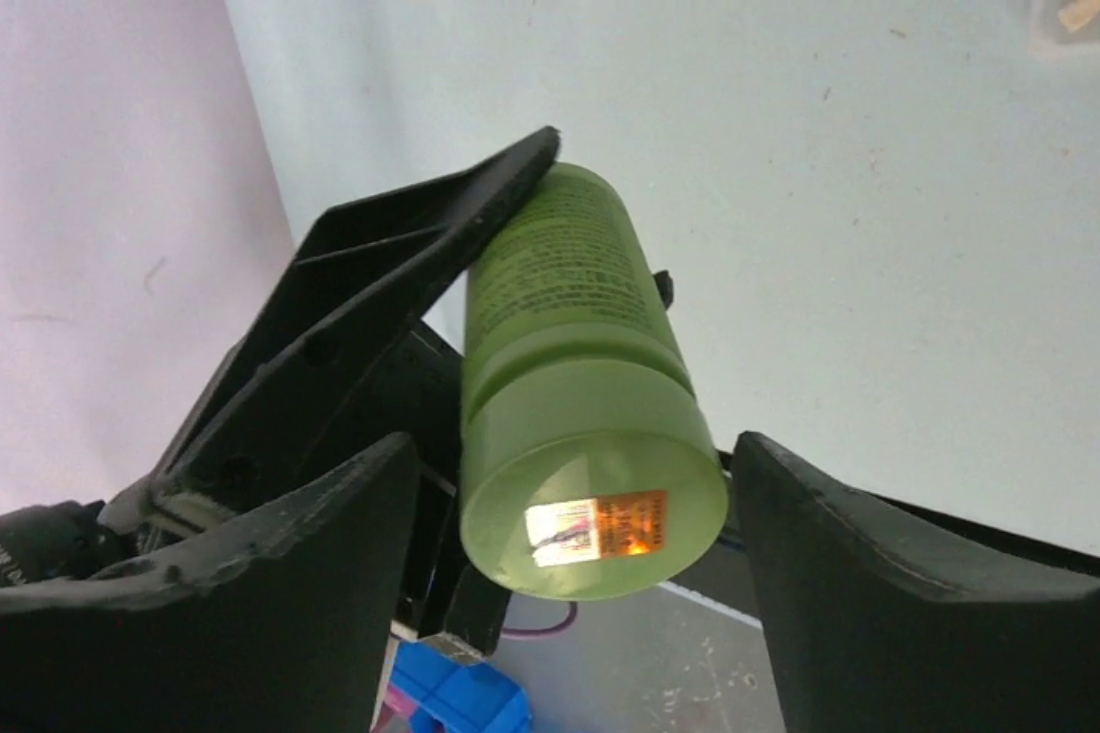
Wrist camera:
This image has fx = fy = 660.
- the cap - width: 0.046 m
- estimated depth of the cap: 0.112 m
